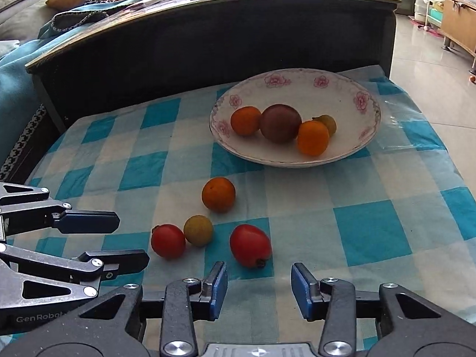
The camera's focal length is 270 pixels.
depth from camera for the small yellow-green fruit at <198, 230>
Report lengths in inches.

approx. 8.6 inches

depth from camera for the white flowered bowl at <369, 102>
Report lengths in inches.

approx. 10.7 inches

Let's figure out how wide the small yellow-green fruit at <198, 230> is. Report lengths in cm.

approx. 2.7 centimetres

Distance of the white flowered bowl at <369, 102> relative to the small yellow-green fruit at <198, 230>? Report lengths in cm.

approx. 22.5 centimetres

